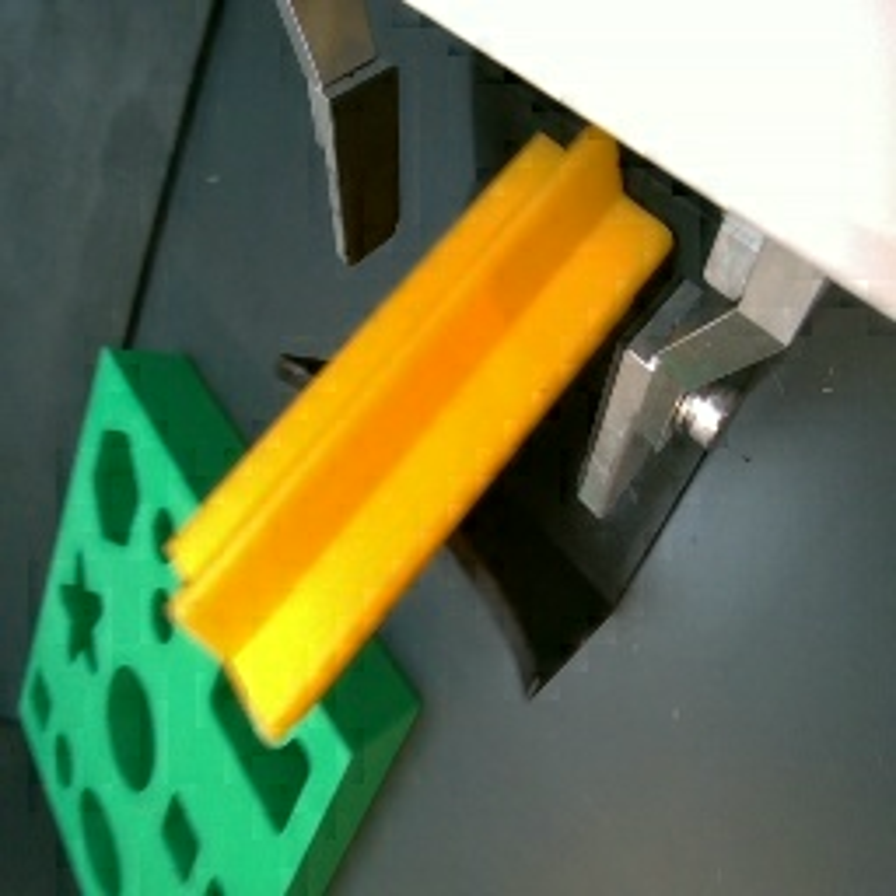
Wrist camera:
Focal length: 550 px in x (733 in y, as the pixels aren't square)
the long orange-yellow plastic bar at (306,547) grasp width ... 5.3 cm.
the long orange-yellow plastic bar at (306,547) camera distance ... 13.9 cm.
